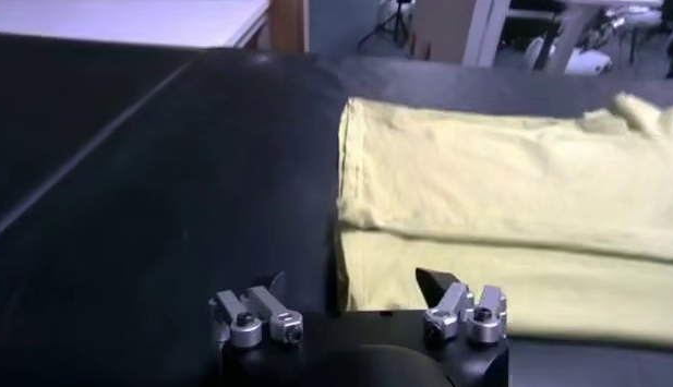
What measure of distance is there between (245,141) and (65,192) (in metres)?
0.174

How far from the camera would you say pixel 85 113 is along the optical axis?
43.6 cm

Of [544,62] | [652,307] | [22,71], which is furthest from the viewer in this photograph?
[544,62]

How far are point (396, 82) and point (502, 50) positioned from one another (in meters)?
3.451

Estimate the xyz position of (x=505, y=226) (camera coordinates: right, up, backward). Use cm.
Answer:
(14.7, -2.9, -31.1)

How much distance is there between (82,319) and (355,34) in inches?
150.27

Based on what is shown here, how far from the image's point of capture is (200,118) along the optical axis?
44.0cm

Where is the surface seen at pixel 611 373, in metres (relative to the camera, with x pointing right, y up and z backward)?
(0.171, -0.112, -0.220)

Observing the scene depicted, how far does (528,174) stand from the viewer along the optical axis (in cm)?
37.6

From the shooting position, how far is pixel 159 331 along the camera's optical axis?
0.739ft

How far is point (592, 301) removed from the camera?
0.254 metres

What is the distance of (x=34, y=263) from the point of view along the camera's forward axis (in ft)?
0.854

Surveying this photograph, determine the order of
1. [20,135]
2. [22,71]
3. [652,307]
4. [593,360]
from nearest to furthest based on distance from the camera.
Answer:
[593,360] → [652,307] → [20,135] → [22,71]

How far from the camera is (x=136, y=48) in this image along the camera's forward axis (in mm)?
618

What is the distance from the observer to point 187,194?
12.92 inches

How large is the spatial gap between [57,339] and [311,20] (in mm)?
4203

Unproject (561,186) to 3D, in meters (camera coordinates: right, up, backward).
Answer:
(0.229, 0.007, -0.362)

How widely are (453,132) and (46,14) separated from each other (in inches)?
34.92

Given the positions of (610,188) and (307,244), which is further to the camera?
(610,188)

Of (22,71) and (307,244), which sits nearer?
(307,244)

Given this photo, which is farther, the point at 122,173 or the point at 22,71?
the point at 22,71

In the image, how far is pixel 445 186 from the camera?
0.352 metres

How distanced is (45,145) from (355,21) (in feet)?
13.437
